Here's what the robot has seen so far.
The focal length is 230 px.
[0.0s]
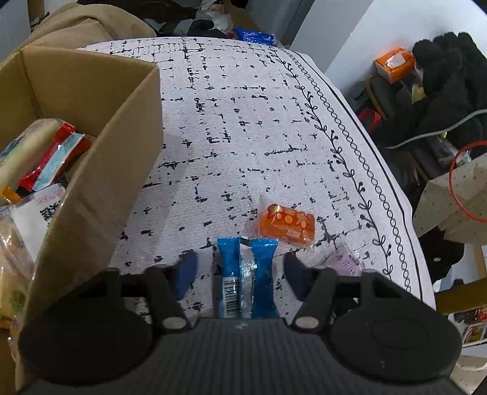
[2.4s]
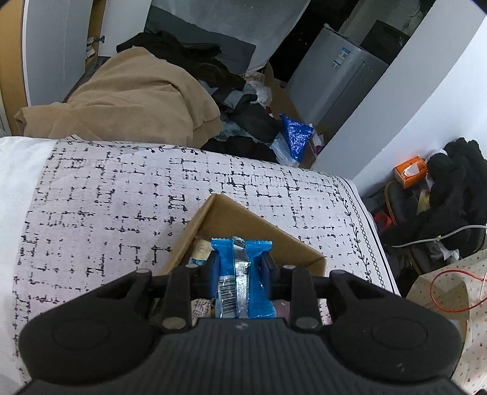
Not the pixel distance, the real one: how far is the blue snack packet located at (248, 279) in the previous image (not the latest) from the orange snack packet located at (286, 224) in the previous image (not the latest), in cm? 5 cm
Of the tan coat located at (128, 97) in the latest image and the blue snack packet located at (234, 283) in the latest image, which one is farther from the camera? The tan coat
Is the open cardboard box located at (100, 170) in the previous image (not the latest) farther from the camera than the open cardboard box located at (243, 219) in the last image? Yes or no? No
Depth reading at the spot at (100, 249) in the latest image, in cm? 23 cm
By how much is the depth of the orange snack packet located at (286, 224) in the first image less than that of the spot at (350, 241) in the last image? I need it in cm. 25 cm
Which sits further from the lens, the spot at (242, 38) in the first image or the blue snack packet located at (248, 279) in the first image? The spot at (242, 38) in the first image
